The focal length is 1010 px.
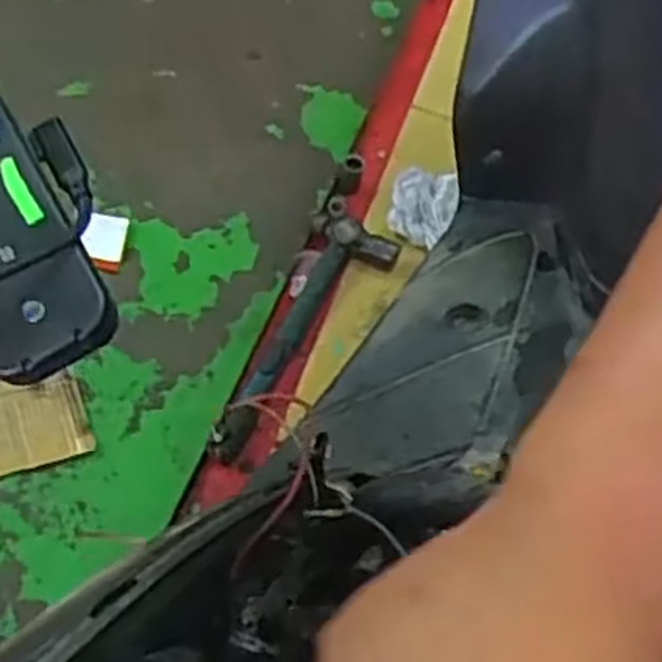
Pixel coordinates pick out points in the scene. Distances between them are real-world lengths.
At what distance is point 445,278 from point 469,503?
43.7 cm

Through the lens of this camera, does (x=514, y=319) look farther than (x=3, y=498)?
No

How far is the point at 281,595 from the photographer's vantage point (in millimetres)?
437

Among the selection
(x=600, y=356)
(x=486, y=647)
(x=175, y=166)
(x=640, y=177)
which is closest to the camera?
(x=486, y=647)

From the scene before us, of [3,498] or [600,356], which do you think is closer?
[600,356]

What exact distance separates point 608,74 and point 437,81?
0.521 meters

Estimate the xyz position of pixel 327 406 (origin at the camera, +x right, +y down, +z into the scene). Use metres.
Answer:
(-0.003, 0.054, 0.721)

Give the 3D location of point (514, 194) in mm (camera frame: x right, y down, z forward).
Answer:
(146, -109, 846)

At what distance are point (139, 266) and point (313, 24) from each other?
535 mm

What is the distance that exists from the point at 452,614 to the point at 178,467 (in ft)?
2.795

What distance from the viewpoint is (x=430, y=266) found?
2.728ft

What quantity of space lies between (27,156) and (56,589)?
2.445 ft

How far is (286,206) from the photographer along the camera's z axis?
4.465ft

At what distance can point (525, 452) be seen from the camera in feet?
0.982

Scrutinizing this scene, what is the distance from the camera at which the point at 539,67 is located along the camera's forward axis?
74.7cm

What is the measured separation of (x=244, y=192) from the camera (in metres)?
1.345

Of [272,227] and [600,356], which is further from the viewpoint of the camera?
[272,227]

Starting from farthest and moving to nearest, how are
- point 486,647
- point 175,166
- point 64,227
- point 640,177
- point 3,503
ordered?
point 175,166 > point 3,503 > point 640,177 > point 64,227 > point 486,647

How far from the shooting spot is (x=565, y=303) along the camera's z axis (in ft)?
2.602

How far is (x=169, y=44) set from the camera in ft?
4.963

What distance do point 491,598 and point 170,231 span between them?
3.456 ft

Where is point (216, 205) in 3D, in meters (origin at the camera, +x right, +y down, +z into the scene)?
(-0.152, -0.164, 1.344)

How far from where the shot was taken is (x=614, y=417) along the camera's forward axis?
278 millimetres
